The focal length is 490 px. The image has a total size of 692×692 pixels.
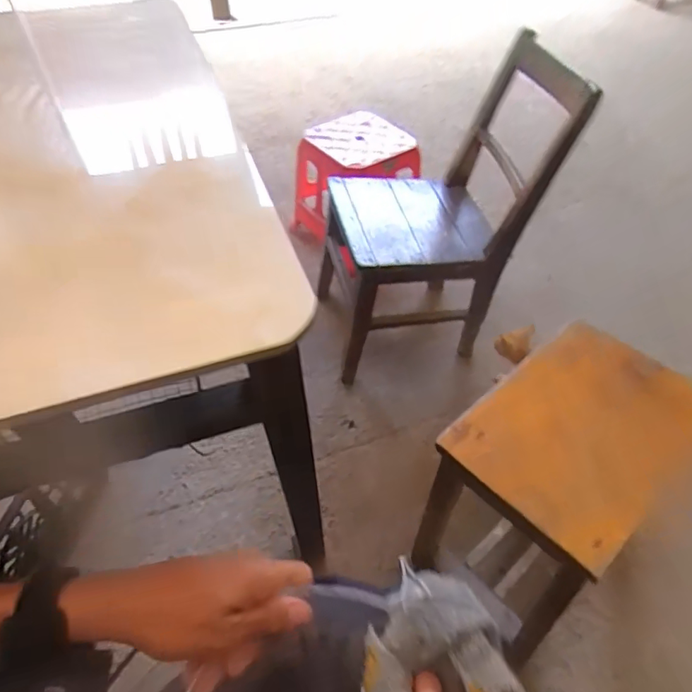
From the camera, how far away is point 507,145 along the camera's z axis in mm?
1732

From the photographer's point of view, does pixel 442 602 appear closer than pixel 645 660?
Yes

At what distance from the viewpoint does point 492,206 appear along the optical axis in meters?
1.62

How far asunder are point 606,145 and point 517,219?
1.26 metres

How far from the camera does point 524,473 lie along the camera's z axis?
1.947 feet

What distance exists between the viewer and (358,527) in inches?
37.01

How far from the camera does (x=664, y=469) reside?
1.886 ft

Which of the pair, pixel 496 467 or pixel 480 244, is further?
pixel 480 244

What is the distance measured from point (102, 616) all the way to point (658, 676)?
92.0cm

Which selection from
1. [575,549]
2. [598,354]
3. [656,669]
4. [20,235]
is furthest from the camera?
[656,669]

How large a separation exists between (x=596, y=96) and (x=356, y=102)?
51.39 inches

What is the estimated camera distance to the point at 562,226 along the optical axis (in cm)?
155.2

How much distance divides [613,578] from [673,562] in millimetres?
107

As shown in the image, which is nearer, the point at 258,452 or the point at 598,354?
the point at 598,354

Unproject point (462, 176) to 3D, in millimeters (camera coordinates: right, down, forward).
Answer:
(263, -383, 1115)

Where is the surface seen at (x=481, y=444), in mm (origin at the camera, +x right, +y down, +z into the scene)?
(170, 124, 619)

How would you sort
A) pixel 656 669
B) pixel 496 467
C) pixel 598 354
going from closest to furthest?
pixel 496 467, pixel 598 354, pixel 656 669

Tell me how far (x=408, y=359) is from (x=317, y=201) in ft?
1.94

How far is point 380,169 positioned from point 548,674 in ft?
3.68

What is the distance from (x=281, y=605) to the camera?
1.152 ft

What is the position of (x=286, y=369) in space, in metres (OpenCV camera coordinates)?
(-0.077, 0.031, 0.637)

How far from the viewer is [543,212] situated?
5.008ft

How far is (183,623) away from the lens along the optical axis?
0.32 metres
